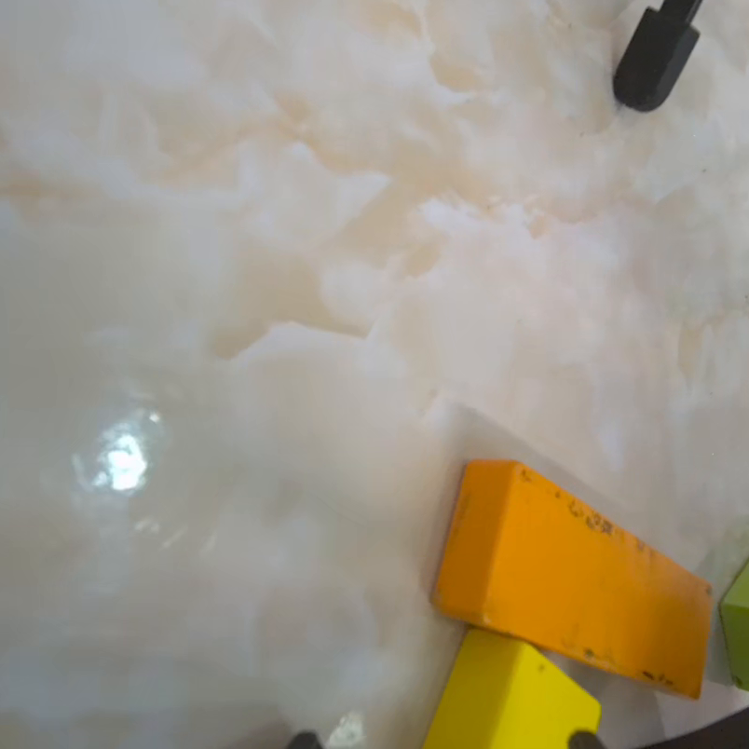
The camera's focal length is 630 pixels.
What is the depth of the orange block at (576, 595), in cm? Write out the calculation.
Real size ≈ 2.8 cm
Edges: (557, 651), (604, 517)
Size in the image = sqrt((604 - 557)^2 + (651 - 517)^2) = 142 px
Depth = focal length * real size / size in the image = 630 * 2.8 / 142 = 12.4 cm
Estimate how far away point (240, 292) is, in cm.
9.4
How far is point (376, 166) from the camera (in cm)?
11.3
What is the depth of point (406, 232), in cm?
11.7
